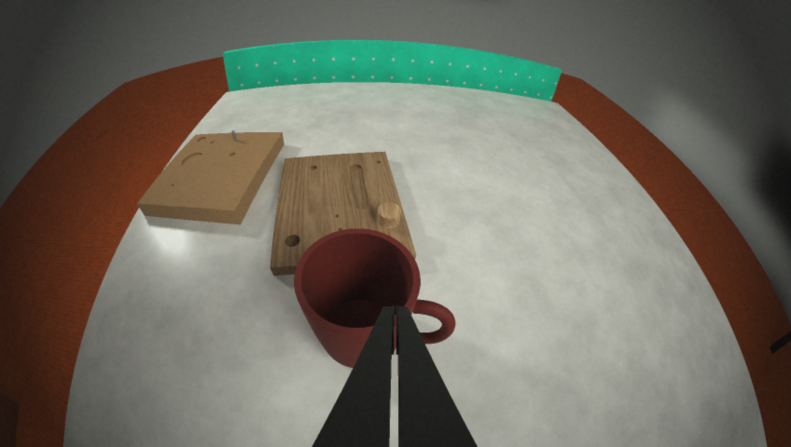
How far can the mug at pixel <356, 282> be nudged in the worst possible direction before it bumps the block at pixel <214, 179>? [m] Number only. 0.161
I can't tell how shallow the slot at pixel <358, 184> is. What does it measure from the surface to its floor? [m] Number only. 0.005
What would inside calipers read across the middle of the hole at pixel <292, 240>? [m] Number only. 0.017
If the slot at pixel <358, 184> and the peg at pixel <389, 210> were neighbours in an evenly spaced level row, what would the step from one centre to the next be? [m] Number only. 0.072
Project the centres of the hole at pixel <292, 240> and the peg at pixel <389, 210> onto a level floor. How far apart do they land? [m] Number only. 0.109
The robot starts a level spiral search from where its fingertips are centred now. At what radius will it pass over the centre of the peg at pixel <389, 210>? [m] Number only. 0.168
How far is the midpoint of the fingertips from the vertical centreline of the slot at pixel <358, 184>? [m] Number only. 0.231
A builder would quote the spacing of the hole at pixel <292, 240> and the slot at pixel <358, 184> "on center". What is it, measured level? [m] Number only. 0.116
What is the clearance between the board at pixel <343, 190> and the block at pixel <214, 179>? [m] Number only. 0.024
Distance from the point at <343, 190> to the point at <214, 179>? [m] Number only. 0.186
